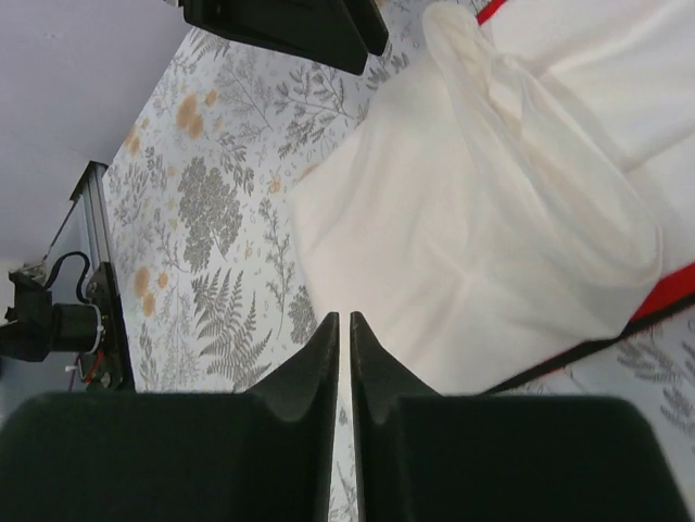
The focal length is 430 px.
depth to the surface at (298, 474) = 5.3 cm
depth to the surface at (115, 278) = 58.8 cm
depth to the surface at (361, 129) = 33.4 cm
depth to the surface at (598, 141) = 22.3 cm
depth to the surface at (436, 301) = 26.8 cm
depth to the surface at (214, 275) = 43.1 cm
